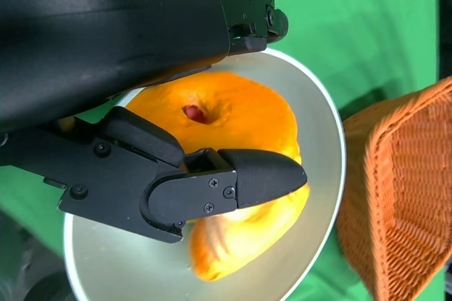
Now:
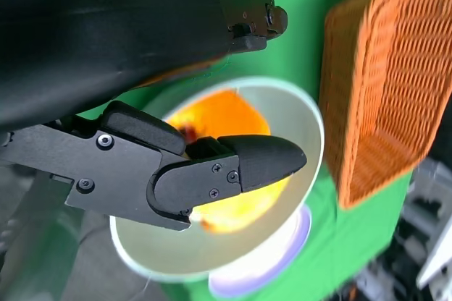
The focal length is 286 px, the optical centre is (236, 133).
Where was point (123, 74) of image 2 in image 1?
on the gripper
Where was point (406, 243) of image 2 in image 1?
out of view
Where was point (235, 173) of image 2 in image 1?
moved
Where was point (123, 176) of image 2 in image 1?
moved
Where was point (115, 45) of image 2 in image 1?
on the gripper
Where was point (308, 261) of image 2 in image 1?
out of view
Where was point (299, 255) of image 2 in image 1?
out of view
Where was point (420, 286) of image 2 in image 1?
out of view
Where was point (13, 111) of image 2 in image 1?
on the gripper
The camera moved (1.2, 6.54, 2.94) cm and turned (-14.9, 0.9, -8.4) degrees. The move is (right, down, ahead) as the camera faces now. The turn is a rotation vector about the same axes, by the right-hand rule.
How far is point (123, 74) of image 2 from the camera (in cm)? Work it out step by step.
In image 1: it moves with the camera, so can't triangulate
Estimated depth ≈ 7.3 cm
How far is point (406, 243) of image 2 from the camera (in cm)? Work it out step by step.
In image 1: out of view, so can't triangulate
Estimated depth ≈ 155.5 cm
